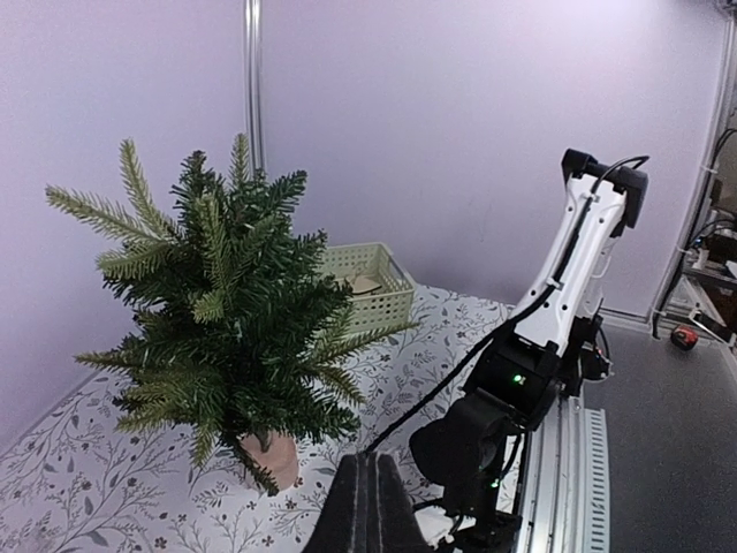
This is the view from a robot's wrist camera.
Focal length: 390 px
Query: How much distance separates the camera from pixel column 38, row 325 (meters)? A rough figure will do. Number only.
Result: 0.48
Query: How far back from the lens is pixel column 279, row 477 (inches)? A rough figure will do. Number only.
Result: 17
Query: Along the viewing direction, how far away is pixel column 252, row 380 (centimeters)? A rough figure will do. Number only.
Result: 34
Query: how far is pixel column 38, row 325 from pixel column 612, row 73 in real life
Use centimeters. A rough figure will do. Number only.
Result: 111
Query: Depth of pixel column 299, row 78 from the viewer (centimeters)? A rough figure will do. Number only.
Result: 83
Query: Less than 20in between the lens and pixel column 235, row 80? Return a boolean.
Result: False
